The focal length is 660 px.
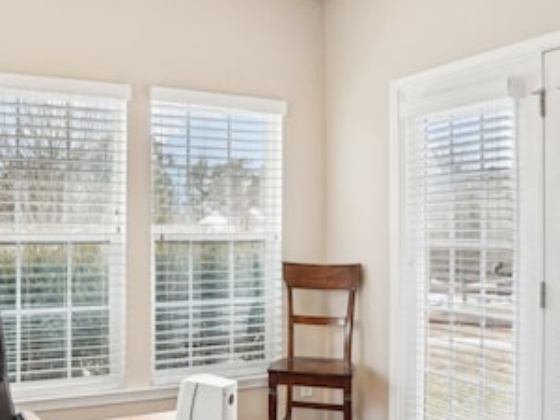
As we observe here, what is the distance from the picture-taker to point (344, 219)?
4106 millimetres

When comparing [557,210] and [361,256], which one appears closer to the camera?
[557,210]

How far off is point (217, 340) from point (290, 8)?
2.05 m

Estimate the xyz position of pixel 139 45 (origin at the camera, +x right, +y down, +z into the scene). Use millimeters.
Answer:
(-768, -889, 3567)

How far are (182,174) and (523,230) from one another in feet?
5.68

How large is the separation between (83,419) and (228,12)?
2424 millimetres

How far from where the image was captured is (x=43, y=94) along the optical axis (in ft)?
10.7

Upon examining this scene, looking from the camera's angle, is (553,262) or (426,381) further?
(426,381)

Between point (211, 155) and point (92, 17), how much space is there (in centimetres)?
99

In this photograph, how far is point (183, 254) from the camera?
12.1 feet

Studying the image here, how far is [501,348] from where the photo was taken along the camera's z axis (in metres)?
3.17

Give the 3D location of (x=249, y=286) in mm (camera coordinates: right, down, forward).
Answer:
(-191, 454, 3930)

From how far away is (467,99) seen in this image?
11.0 ft

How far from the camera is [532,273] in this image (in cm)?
305

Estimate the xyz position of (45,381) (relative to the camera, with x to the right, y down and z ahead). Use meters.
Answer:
(-1.20, 0.88, 3.23)

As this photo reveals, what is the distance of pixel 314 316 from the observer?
400cm

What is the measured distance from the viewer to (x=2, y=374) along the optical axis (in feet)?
7.41

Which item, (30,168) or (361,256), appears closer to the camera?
(30,168)

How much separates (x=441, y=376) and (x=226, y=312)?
1.20m

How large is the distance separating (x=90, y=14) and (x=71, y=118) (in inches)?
22.2

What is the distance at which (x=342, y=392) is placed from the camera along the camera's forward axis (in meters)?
3.81
